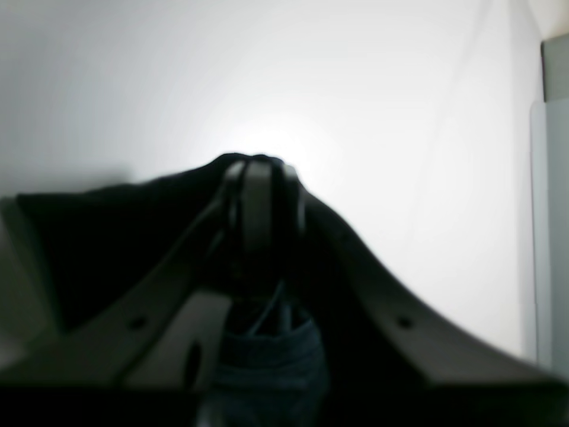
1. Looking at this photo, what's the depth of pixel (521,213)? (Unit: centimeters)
48.9 centimeters
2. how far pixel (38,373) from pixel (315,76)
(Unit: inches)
10.4 inches
